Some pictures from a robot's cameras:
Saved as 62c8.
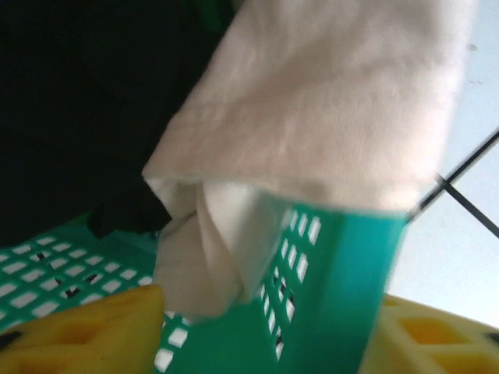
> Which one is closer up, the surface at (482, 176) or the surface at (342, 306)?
The surface at (342, 306).
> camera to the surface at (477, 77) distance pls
16.3 centimeters.
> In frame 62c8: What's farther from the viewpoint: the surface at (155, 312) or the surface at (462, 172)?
The surface at (462, 172).
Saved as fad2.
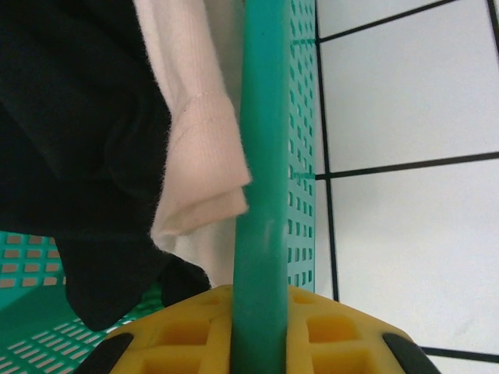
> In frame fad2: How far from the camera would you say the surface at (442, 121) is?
17.5 centimeters.
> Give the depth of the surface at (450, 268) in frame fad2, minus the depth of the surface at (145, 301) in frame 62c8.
8.2 centimeters.
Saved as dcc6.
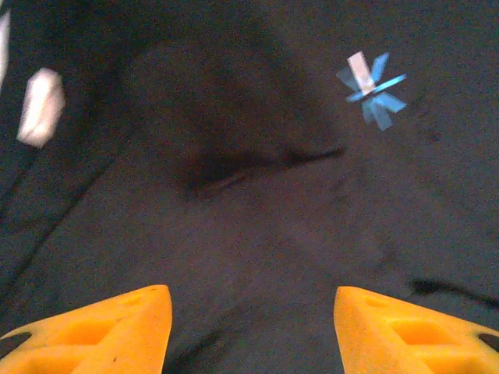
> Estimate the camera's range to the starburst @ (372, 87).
21.0 centimeters.
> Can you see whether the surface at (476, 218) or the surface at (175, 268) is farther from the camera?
The surface at (476, 218).
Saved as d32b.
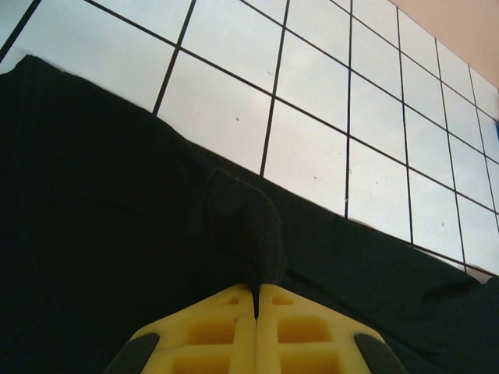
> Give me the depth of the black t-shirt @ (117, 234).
18.9 centimeters.
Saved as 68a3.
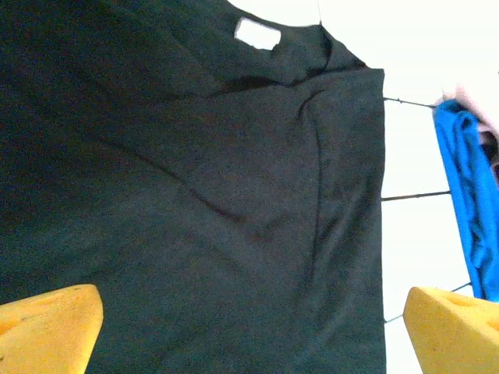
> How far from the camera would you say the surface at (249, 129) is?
21.0 centimeters.
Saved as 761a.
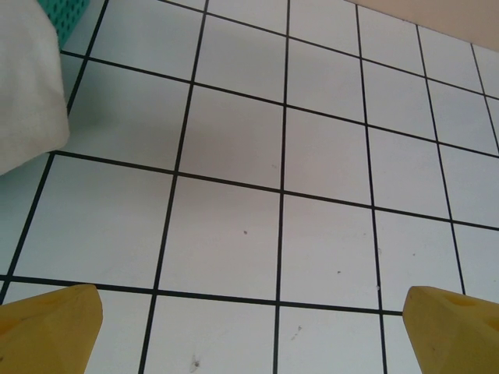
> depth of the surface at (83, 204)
24.2 centimeters.
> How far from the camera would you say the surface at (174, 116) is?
29.0 centimeters.
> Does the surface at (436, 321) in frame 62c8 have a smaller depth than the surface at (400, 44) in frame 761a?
Yes.
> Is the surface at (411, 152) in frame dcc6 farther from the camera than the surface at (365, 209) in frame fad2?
Yes.
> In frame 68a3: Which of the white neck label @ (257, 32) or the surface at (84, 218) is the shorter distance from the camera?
The surface at (84, 218).
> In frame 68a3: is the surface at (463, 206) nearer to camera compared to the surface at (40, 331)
No.
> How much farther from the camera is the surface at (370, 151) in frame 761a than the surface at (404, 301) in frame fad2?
17.2 centimeters.
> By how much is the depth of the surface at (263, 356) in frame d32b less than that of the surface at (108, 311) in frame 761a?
16.4 centimeters.
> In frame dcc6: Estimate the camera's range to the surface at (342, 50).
20.5 centimeters.
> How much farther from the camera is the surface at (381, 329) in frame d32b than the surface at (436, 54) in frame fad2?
9.9 centimeters.
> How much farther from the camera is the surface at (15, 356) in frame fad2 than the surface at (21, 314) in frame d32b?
2.7 centimeters.
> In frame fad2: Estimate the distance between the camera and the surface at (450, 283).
16.0 centimeters.
